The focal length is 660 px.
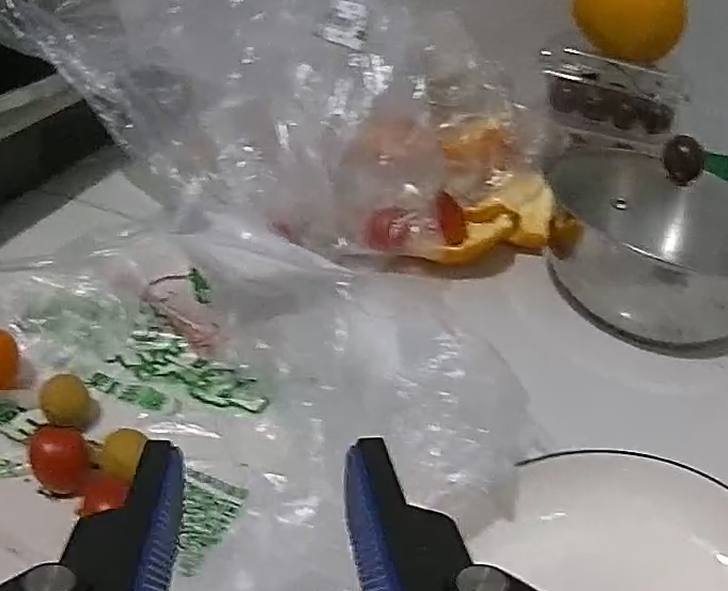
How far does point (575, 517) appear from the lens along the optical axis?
0.255 metres

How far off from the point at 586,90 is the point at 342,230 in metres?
0.267

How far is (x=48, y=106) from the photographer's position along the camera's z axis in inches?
16.94

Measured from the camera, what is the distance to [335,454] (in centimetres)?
26.9

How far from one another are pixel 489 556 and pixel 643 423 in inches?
5.19

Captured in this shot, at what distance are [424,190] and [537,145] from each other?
0.131 metres

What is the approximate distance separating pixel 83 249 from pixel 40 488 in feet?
0.475

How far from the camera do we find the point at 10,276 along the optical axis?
0.327 m

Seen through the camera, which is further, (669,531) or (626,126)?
(626,126)

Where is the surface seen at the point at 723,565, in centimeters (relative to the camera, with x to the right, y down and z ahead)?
(15.5, 11.2, 23.1)

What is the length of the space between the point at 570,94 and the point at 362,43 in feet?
0.733

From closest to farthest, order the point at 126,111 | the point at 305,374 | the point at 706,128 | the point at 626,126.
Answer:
the point at 305,374 < the point at 126,111 < the point at 626,126 < the point at 706,128

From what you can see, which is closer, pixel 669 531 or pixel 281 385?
pixel 669 531

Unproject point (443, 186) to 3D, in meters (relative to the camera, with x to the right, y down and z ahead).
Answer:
(0.052, -0.070, 0.424)

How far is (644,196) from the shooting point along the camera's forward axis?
16.30 inches

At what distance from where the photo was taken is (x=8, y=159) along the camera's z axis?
41.8cm

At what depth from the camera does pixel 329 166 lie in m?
0.389

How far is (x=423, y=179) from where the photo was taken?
411 mm

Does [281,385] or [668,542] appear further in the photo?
[281,385]

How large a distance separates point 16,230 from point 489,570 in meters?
0.451

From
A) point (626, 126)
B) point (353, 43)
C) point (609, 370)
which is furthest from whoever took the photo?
point (626, 126)

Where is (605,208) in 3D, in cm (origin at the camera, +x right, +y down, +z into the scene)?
(16.2, -5.6, 41.5)

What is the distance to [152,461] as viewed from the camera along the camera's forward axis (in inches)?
4.22
